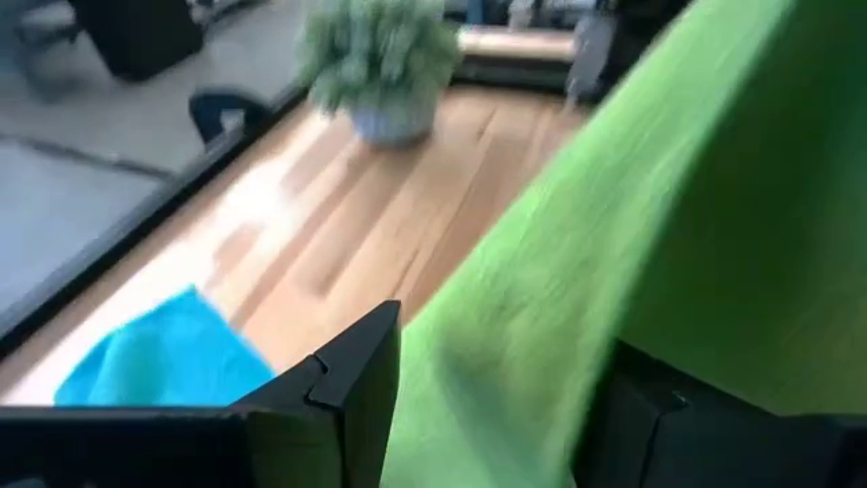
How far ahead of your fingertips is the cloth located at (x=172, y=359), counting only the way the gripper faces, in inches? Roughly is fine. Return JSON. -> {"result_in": 6}
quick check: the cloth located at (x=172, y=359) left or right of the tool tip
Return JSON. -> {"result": "left"}
